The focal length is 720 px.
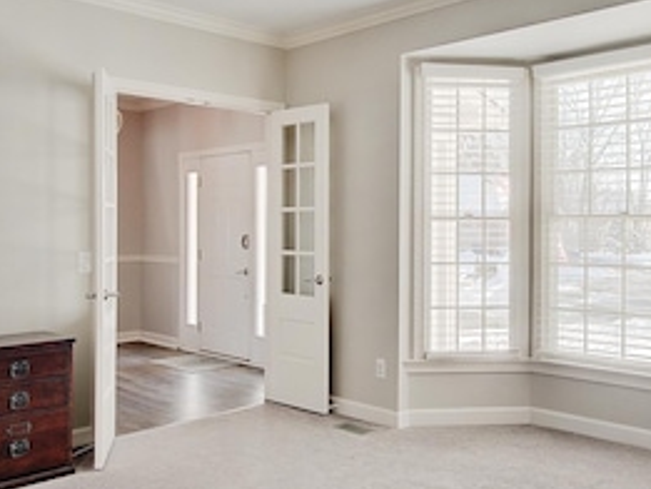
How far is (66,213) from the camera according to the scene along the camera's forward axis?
15.8 ft

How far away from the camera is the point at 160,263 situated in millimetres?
8784

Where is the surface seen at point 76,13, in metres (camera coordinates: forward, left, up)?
(4.76, 1.45, 1.42)

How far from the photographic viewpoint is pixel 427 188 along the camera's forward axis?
15.5 ft

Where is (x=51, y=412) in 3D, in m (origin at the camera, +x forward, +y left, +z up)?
(4.23, 1.38, -0.88)

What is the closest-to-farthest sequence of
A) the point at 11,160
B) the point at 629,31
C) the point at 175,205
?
the point at 629,31, the point at 11,160, the point at 175,205

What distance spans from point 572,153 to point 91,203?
3.02 meters

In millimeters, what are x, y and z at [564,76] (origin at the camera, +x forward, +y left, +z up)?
(4333, -1520, 1068)

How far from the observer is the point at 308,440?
182 inches

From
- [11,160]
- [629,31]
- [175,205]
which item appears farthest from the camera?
[175,205]

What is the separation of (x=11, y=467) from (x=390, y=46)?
3235 millimetres

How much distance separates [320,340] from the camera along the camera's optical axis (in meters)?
5.27

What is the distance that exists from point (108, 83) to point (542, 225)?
274 centimetres

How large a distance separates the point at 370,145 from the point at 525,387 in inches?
76.3

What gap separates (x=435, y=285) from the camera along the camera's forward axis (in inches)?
187

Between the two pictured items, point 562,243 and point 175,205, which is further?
point 175,205

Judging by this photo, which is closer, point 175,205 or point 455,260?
point 455,260

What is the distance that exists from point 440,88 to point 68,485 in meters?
3.10

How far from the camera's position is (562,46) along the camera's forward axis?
423 centimetres

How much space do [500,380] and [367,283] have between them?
1.12 meters

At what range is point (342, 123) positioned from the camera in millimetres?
5191

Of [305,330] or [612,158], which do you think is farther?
[305,330]

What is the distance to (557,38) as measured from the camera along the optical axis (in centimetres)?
408
